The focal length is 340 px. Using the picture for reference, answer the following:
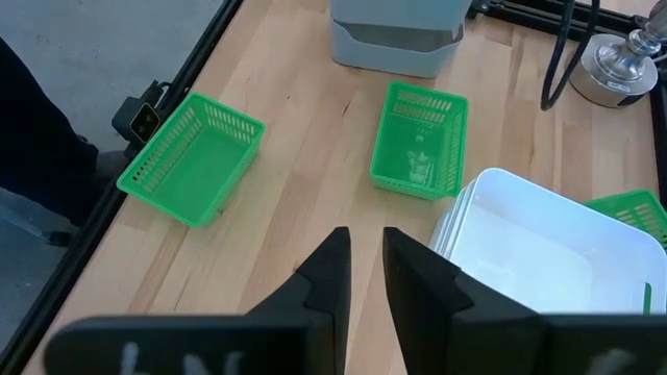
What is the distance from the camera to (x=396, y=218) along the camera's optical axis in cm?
45.6

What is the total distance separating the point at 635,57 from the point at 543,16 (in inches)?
6.55

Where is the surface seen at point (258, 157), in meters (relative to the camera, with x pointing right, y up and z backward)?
(-0.103, 0.042, -0.476)

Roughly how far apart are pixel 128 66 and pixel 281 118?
55.03 inches

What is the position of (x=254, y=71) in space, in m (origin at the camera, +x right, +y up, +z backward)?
(-0.123, 0.184, -0.536)

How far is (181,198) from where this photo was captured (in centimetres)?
44.5

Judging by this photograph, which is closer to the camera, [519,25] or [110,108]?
[519,25]

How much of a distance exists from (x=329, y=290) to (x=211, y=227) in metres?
0.398

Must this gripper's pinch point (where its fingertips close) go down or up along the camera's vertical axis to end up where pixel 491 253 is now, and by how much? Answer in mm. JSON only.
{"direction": "down", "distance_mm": 64}

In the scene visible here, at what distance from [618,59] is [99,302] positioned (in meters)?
0.817

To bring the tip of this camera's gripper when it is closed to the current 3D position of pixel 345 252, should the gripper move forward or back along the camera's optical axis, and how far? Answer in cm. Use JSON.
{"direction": "back", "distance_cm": 2.2}

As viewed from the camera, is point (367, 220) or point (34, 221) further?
point (34, 221)

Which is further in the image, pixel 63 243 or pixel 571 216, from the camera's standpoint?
pixel 63 243

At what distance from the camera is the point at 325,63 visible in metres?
0.553

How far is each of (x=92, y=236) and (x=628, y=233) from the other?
1.984 feet

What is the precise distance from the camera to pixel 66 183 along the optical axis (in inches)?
39.88

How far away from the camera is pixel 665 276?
1.077 ft

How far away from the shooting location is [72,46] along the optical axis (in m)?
1.547

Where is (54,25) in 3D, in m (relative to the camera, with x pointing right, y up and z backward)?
(-1.314, 0.767, -1.587)

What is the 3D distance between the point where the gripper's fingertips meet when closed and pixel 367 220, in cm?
34.6

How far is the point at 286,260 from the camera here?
423mm

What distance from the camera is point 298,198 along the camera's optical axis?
456mm

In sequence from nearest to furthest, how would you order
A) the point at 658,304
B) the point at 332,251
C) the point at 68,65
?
the point at 332,251 < the point at 658,304 < the point at 68,65

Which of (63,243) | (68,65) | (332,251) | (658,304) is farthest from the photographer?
(68,65)

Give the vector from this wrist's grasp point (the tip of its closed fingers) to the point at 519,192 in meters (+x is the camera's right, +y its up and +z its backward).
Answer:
(0.194, 0.013, -0.258)

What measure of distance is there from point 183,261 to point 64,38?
5.767 feet

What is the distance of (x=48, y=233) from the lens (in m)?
1.167
